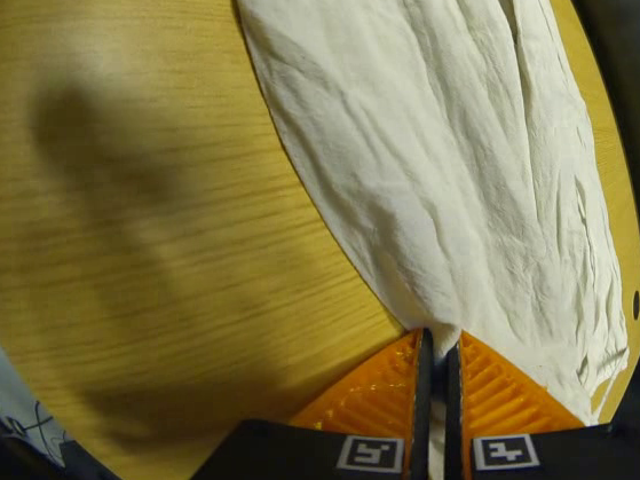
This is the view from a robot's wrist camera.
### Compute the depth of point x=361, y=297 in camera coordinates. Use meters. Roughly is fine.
0.13 m

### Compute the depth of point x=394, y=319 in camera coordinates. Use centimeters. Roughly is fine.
14 cm

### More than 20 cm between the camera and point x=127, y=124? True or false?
False

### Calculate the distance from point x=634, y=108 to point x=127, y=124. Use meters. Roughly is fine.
0.72 m

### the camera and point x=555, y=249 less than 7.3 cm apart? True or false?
False

